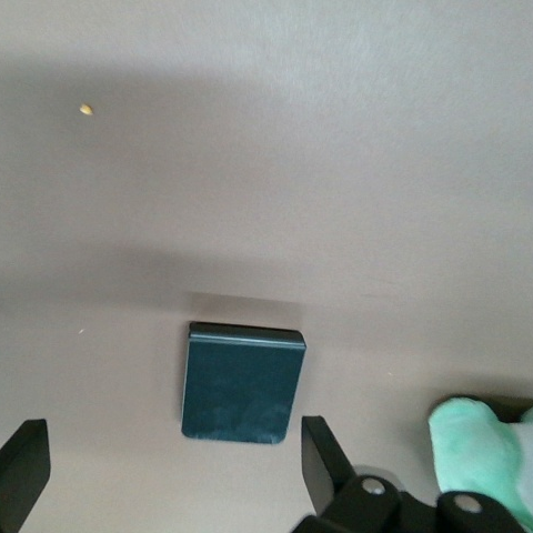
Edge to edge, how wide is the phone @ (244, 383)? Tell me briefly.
Side to side, the width of the phone @ (244, 383) is about 2.8 inches.
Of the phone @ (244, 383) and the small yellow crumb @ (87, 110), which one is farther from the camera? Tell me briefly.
For the small yellow crumb @ (87, 110) versus the phone @ (244, 383), the deeper object is the phone.
